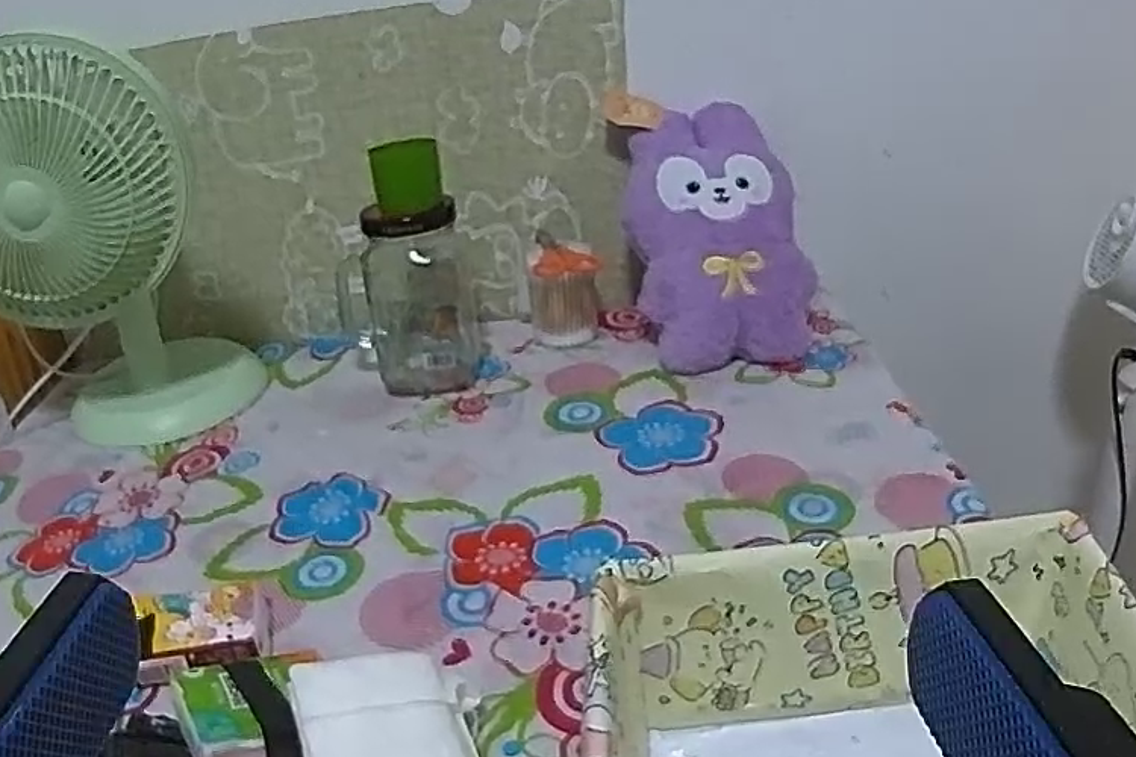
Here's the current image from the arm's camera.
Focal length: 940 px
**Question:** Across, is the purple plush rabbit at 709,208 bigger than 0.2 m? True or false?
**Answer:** False.

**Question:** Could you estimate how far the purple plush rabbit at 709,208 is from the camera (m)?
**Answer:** 0.694 m.

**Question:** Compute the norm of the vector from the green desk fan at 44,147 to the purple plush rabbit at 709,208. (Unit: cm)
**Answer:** 47.8 cm.

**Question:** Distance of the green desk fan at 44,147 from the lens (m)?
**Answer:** 0.549 m.

